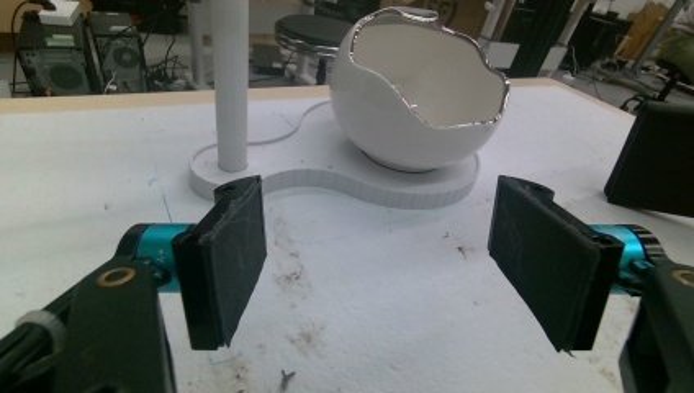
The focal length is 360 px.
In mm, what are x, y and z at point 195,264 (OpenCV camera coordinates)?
(-30, 13, 70)

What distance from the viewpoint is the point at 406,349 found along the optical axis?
18.0cm

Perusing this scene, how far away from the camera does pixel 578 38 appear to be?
11.104 feet

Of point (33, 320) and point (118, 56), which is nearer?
point (33, 320)

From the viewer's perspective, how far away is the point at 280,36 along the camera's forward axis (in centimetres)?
107.5

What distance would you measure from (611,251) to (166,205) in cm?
23.4

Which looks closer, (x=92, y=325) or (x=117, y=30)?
(x=92, y=325)

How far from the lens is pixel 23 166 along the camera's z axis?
23.6 centimetres

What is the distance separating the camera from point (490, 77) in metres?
0.288

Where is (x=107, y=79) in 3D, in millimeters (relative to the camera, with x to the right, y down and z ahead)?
(-904, -442, 1327)

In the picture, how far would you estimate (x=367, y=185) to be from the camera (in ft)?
0.871

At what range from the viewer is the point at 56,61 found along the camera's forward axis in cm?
108.3

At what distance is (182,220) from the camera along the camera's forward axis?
0.223 metres

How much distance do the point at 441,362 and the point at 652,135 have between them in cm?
28.6

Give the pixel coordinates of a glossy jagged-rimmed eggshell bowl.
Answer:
(416, 99)

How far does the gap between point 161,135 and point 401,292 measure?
0.751ft

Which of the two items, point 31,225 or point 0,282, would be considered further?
point 31,225

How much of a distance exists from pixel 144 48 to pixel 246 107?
2.300 meters
